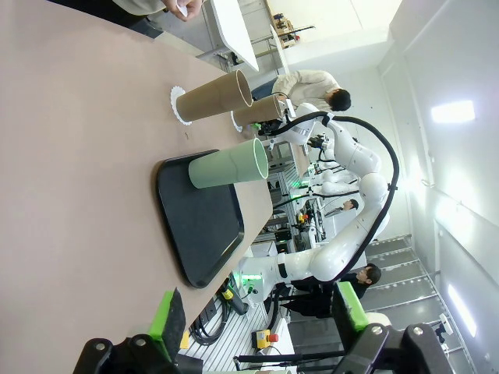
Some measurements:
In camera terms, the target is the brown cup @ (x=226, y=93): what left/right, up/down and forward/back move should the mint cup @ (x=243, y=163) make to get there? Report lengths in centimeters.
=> 3.6 cm to the left; 14.5 cm up; 1.1 cm forward
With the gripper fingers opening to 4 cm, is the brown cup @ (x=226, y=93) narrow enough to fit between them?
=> No
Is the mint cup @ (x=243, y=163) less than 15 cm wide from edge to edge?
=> Yes
